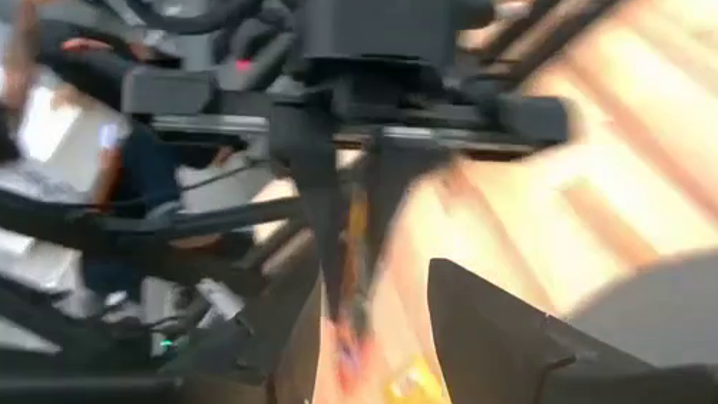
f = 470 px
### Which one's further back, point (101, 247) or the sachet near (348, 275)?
point (101, 247)

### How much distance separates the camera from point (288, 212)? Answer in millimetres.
567 mm

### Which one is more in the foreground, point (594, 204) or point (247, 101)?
point (247, 101)

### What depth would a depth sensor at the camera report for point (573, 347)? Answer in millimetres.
67 mm

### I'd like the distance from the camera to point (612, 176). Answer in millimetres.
430 mm

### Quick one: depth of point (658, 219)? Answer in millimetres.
395 mm

